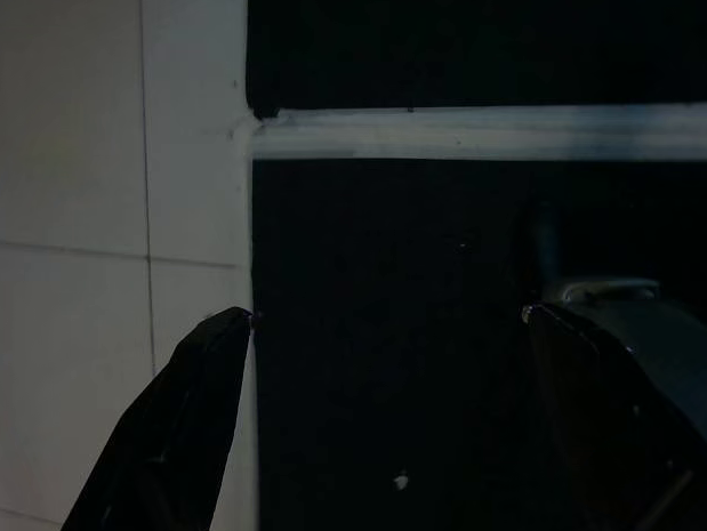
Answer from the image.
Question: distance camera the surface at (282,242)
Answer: 26.8 in

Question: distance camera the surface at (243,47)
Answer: 25.4 in

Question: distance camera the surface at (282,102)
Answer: 25.2 in

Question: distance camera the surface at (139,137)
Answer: 29.7 in

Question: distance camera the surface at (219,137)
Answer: 26.9 in

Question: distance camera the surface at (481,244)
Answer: 23.9 in

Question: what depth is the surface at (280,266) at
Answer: 27.2 in

